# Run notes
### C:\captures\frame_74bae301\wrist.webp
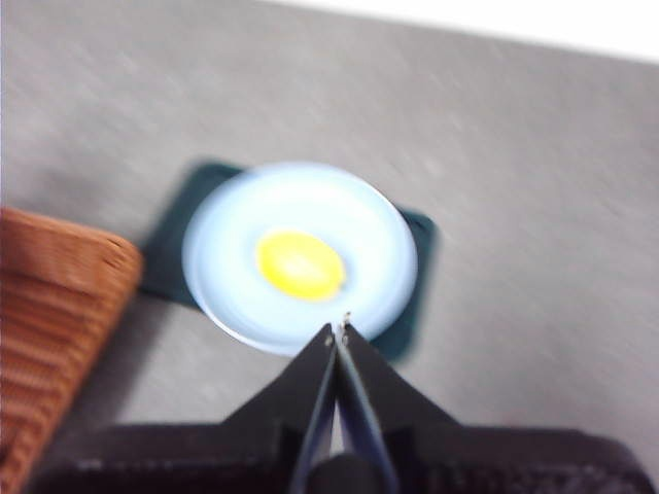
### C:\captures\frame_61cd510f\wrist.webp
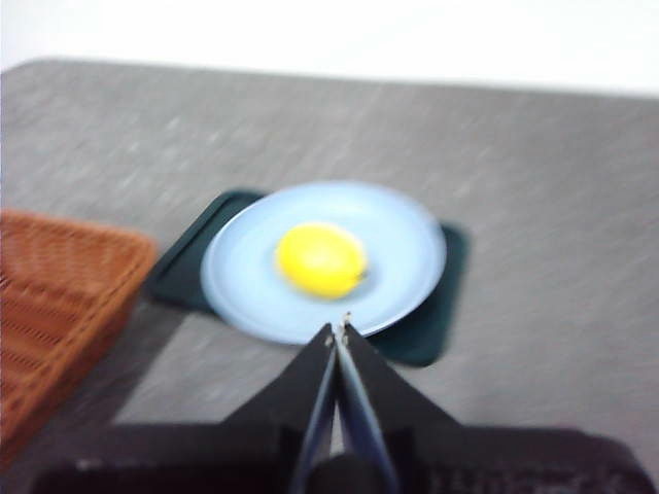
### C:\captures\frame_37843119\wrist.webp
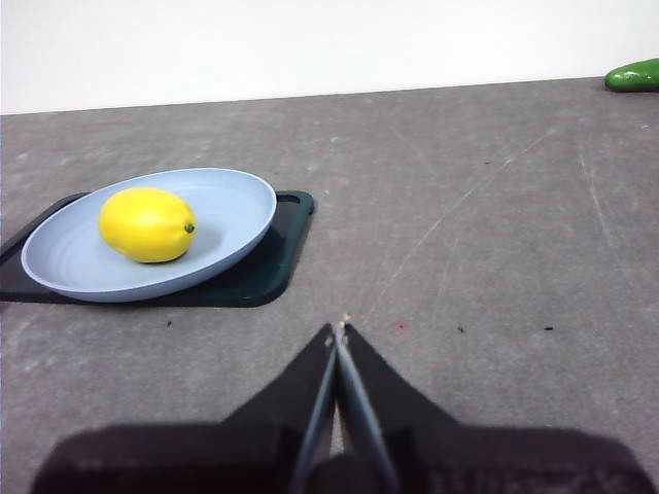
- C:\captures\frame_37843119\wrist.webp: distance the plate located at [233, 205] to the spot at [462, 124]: 32.5 cm
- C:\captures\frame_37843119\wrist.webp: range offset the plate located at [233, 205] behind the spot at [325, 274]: 7.4 cm
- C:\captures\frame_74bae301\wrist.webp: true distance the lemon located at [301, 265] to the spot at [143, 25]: 50.2 cm
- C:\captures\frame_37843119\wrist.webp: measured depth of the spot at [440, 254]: 36.2 cm
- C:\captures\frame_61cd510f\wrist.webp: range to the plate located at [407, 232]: 42.2 cm
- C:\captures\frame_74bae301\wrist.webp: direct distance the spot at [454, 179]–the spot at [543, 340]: 19.4 cm
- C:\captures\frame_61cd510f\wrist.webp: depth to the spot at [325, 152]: 58.3 cm
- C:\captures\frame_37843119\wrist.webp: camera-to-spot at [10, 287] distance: 36.4 cm
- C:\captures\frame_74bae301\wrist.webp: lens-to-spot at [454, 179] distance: 51.0 cm
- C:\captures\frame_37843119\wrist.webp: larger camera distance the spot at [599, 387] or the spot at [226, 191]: the spot at [226, 191]
